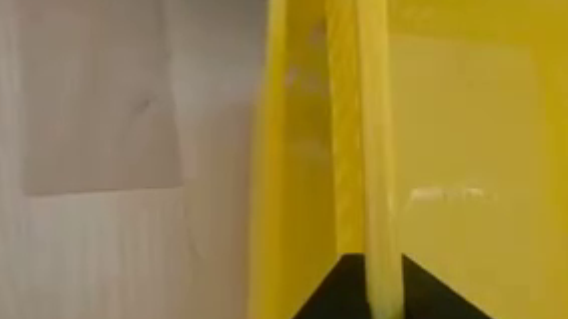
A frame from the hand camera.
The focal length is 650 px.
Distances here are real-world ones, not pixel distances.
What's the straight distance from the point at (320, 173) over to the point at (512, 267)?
Around 2.3 in.
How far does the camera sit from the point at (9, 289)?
Around 7.1 in.
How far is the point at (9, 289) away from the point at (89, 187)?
Around 1.4 in.
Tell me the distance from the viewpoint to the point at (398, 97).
Around 7.2 in.
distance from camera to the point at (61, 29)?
Around 8.2 in.
